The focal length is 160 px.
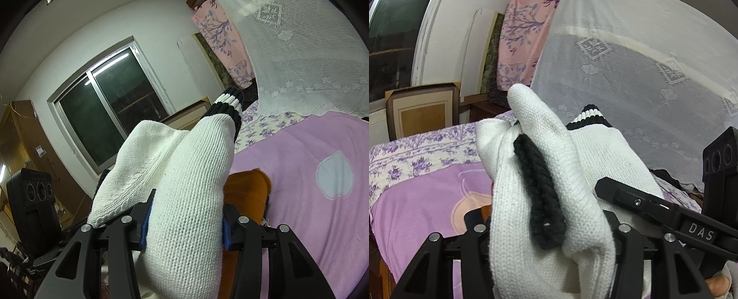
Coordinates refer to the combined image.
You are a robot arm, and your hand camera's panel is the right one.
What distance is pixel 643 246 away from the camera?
0.059 m

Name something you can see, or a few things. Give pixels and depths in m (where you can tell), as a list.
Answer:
- black-and-white striped cuff (589, 118): 0.214 m
- white knit sweater (554, 169): 0.093 m
- white lace curtain (645, 78)

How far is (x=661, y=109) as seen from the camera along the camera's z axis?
2.256 feet

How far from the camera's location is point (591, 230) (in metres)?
0.070

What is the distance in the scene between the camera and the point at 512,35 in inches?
41.94

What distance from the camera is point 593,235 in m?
0.068

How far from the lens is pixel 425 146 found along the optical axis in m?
0.430

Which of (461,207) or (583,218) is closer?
(583,218)

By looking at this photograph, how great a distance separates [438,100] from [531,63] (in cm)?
78.2

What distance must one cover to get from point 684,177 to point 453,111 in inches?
68.58

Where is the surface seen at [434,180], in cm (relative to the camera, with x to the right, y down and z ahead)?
(-32.2, 8.0, 34.4)

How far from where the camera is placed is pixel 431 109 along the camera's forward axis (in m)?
0.960

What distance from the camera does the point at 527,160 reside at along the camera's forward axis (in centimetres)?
9.7

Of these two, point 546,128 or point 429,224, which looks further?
point 429,224

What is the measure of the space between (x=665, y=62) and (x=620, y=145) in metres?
0.814

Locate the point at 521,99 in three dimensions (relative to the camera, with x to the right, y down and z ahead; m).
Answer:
(-0.025, -0.041, 0.124)

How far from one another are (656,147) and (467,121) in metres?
1.549
